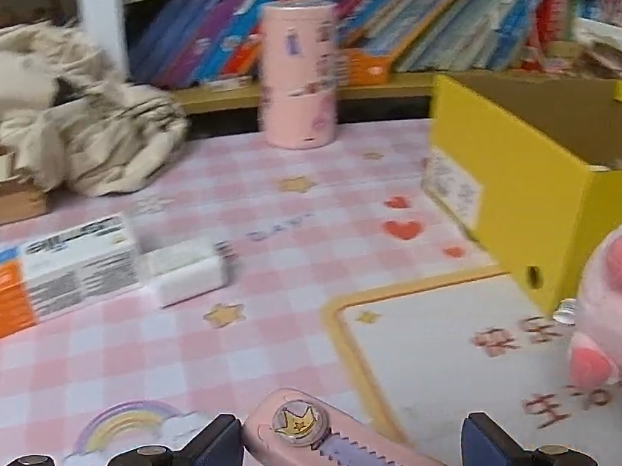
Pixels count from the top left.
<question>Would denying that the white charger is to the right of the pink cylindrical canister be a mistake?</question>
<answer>no</answer>
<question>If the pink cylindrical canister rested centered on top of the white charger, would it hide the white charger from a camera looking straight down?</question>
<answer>yes</answer>
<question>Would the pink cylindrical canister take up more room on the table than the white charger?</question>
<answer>yes</answer>
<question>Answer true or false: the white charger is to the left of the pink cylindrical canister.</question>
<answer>true</answer>
